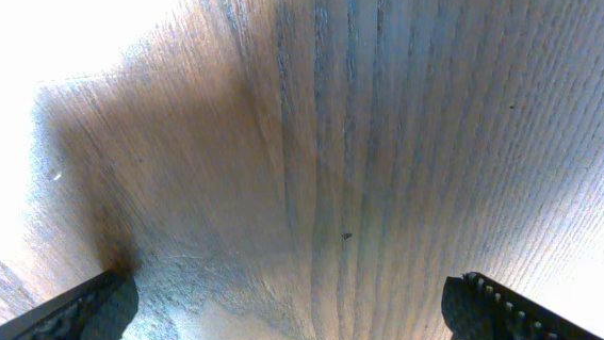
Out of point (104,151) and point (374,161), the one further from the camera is point (374,161).
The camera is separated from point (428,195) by 110 millimeters.
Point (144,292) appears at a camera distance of 100 millimeters.
